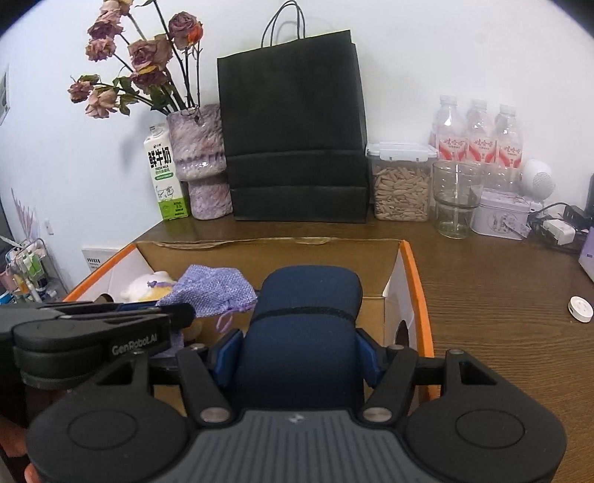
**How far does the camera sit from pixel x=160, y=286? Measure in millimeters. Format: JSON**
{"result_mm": 240}

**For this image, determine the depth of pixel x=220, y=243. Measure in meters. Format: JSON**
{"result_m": 0.286}

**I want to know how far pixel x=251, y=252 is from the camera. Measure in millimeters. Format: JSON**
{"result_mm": 283}

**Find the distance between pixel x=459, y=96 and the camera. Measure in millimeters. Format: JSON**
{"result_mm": 372}

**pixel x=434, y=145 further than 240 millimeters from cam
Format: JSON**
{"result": true}

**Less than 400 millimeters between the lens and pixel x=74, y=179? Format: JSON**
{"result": false}

